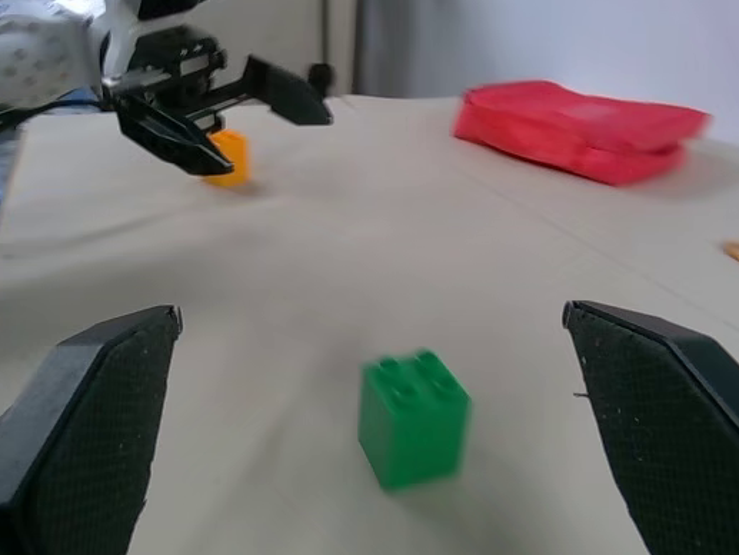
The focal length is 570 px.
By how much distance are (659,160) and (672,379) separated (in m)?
0.55

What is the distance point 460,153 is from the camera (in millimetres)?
610

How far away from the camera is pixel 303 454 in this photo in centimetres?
21.9

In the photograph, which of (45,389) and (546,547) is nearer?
(45,389)

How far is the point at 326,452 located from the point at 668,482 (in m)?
0.16

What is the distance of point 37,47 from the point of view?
317 millimetres

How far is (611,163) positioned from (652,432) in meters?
0.52

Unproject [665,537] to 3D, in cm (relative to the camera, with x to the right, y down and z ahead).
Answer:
(3.9, 3.4, 7.5)

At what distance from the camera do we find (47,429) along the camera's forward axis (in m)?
0.06

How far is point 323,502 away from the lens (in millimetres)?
199

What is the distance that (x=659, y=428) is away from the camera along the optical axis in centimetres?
7.6

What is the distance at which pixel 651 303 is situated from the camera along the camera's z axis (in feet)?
1.11

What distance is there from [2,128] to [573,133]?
48.9 centimetres

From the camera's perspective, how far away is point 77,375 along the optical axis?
0.223 ft

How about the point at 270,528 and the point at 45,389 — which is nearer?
the point at 45,389

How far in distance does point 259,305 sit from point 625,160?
40.0cm

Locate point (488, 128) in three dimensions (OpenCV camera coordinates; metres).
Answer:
(0.129, -0.164, 0.622)

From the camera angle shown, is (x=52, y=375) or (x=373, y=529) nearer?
(x=52, y=375)

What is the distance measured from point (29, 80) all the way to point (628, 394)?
365 millimetres

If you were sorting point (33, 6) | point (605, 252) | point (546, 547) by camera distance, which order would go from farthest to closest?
1. point (605, 252)
2. point (33, 6)
3. point (546, 547)

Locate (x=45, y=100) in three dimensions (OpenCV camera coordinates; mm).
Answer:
(-202, -110, 341)

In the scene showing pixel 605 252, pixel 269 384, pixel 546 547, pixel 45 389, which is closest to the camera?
pixel 45 389

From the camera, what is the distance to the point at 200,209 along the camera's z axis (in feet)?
1.39
